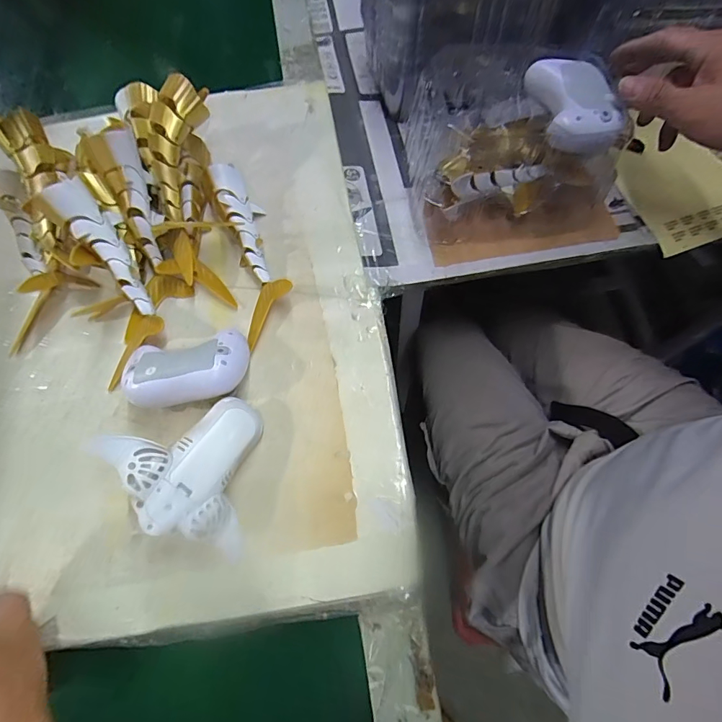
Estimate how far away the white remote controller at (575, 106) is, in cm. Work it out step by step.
Opposite edges: (527, 69), (622, 134)
Real size ≈ 11.3 cm
Apparent size = √((622 - 527)² + (134 - 69)²) = 115 px
Focal length ≈ 430 px
Depth = focal length · real size / apparent size = 430 · 11.3 / 115 = 42.3 cm
